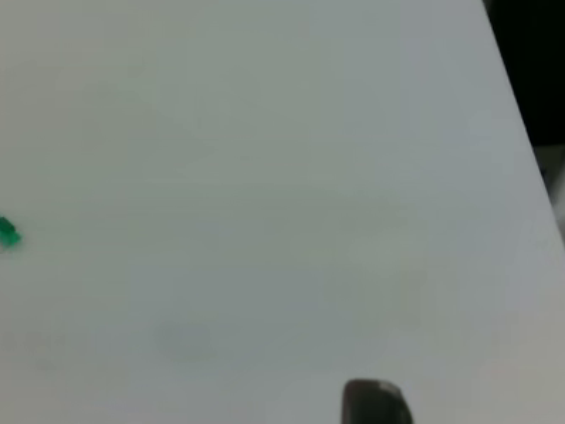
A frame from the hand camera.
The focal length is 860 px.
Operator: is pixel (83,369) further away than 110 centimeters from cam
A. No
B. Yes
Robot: A
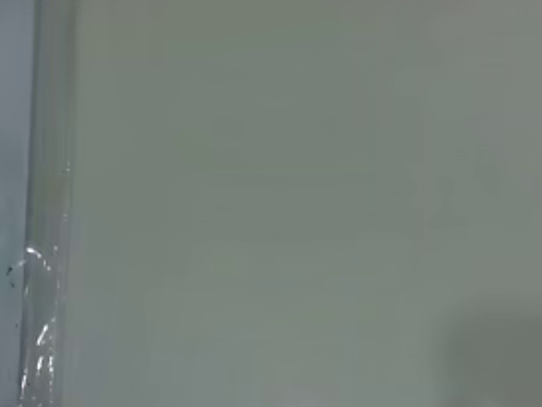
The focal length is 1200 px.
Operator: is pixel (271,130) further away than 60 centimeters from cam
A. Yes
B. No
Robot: B
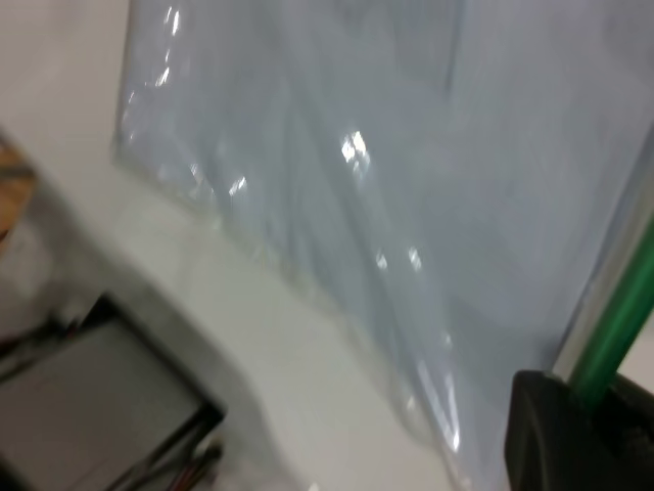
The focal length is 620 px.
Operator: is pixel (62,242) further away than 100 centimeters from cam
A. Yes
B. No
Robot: B
